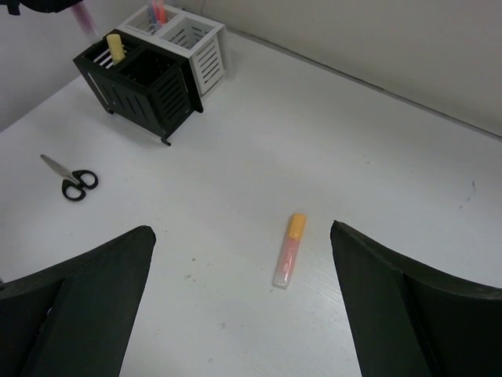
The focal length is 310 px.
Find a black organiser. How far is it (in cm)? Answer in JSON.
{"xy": [150, 88], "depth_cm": 49.7}
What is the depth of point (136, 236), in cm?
12.8
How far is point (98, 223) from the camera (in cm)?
52.8
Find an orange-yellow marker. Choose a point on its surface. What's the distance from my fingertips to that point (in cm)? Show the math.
Where the fingertips would meet: at (241, 230), depth ~ 14.9 cm
Orange-yellow marker: at (296, 224), depth ~ 48.5 cm
Ahead = object depth - fingertip depth = 48.5 - 14.9 = 33.6 cm
Right of the fingertips ~ 7.5 cm
Down from the fingertips ~ 3.3 cm
Straight-line distance = sqrt(ahead**2 + right**2 + down**2) = sqrt(33.6**2 + 7.5**2 + 3.3**2) = 34.6 cm
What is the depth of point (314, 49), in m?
0.69
